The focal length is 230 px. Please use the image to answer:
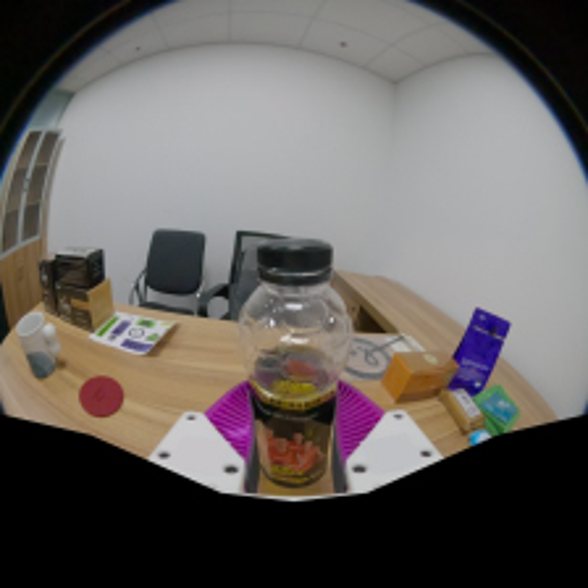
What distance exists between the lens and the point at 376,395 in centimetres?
38.2

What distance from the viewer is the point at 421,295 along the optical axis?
120.6 cm

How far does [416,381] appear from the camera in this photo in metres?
0.351

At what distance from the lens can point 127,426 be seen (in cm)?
19.9

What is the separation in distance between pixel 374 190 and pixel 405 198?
0.292 metres

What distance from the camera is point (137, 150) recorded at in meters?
1.134

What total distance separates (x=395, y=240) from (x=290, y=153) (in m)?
0.962

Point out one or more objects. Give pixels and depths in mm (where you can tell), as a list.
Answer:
- wooden worktop [164,384]: 302 mm
- purple carton [479,347]: 380 mm
- clear plastic bottle [295,363]
- orange packet [413,376]: 344 mm
- dark office chair [171,269]: 1245 mm
- green-covered booklet [132,332]: 398 mm

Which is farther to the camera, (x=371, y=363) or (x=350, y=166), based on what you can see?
(x=350, y=166)

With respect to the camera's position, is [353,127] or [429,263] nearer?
[429,263]

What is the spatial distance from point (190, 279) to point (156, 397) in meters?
1.106

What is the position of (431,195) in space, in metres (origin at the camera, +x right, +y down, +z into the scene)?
(0.833, -0.594, 1.125)

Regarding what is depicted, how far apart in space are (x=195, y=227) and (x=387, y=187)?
1.487 metres

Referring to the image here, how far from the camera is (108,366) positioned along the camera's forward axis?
11.17 inches

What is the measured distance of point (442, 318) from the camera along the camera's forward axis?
35.19 inches

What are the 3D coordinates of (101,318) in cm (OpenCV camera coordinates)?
(-43.9, 5.9, 37.1)

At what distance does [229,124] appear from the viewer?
1.235 metres
